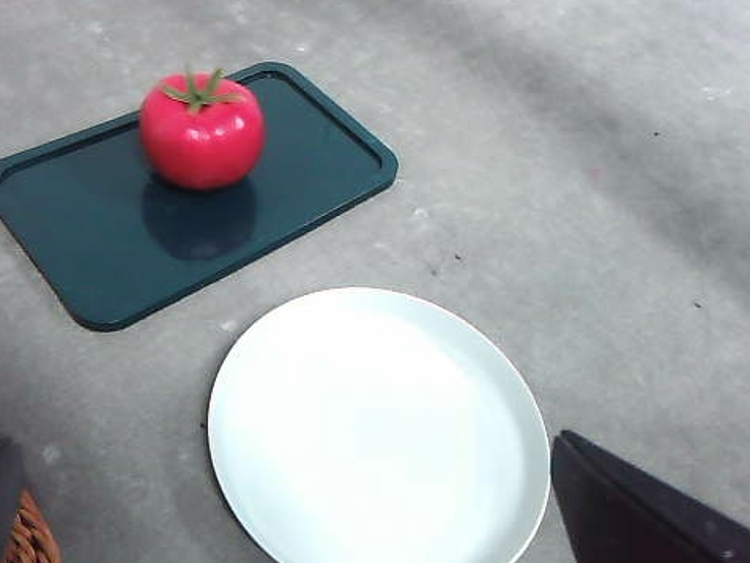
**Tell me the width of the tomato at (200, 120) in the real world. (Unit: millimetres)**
84 mm

